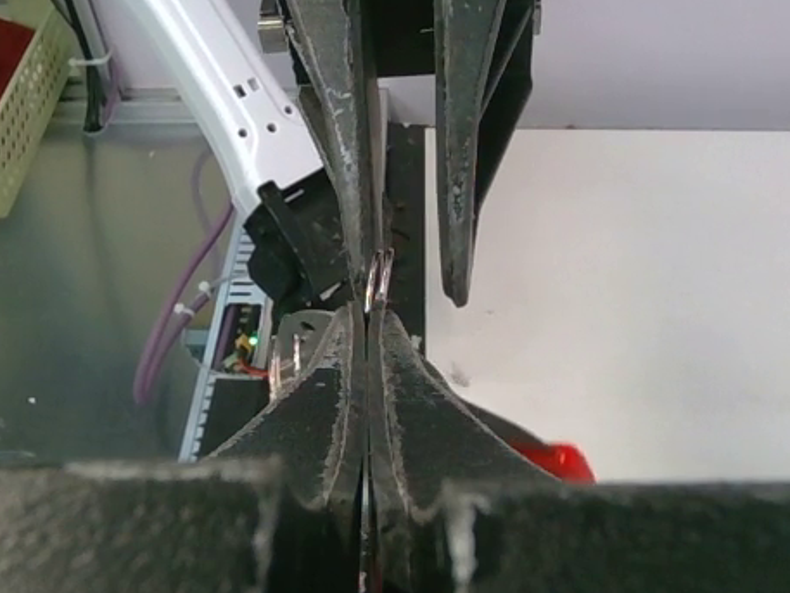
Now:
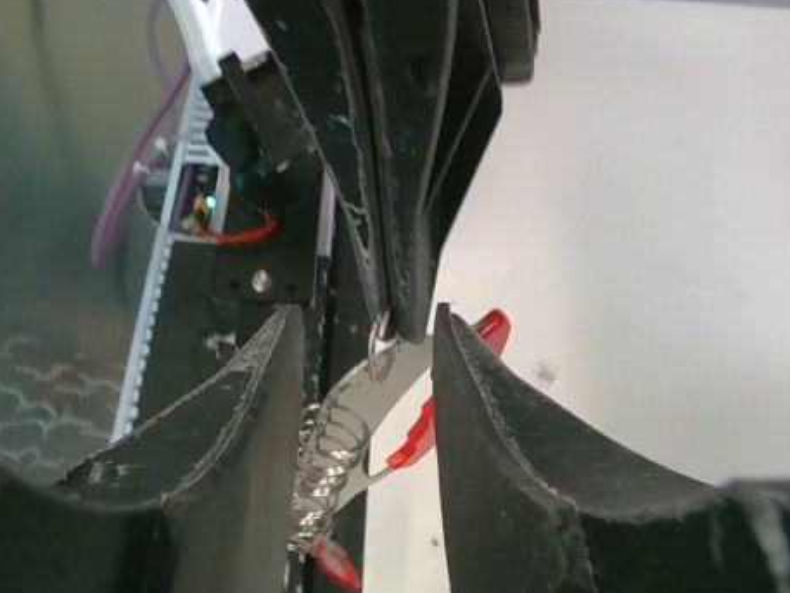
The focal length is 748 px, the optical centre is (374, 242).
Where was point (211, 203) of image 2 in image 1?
[254, 340]
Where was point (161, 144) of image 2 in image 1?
[204, 286]
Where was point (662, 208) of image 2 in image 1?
[714, 327]
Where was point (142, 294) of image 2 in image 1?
[184, 435]
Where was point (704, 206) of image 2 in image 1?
[758, 324]
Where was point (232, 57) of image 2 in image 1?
[271, 186]
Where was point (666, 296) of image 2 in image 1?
[731, 417]
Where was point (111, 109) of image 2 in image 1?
[156, 257]
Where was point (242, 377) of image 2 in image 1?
on the gripper
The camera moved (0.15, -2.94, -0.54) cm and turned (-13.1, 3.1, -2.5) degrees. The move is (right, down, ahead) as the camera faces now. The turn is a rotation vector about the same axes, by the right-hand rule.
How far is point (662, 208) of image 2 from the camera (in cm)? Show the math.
In image 1: (714, 327)
Lens distortion: small
Corrected for the turn = (714, 327) rotated by (13.1, -3.1, 2.5) degrees = (665, 169)
Disparity in y = 169 - 208 = -39 px
Pixels from centre = 169 - 242 = -73 px
Depth = (focal length * move down - pixels from centre * move ahead) / disparity = (748 * (-2.94) - (-73) * (-0.54)) / (-39) = (-2199.12 - 39.42) / (-39) = -2238.54 / (-39) = 57.4 cm
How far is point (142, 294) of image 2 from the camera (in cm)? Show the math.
In image 1: (184, 435)
Lens distortion: small
Corrected for the turn = (184, 435) rotated by (13.1, -3.1, 2.5) degrees = (142, 252)
Disparity in y = 252 - 294 = -42 px
Pixels from centre = 252 - 242 = 10 px
Depth = (focal length * move down - pixels from centre * move ahead) / disparity = (748 * (-2.94) - 10 * (-0.54)) / (-42) = (-2199.12 - (-5.4)) / (-42) = -2193.72 / (-42) = 52.2 cm
